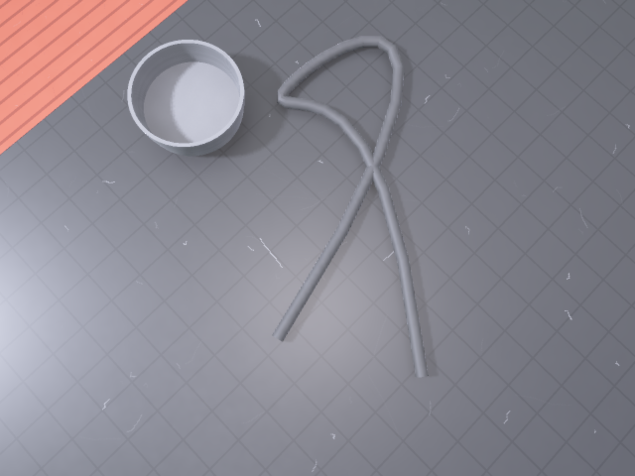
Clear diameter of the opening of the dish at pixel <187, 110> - 60 millimetres
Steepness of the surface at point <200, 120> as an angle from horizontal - 0°
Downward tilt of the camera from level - 79°
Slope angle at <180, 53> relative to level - 84°
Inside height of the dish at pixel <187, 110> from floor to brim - 17 millimetres
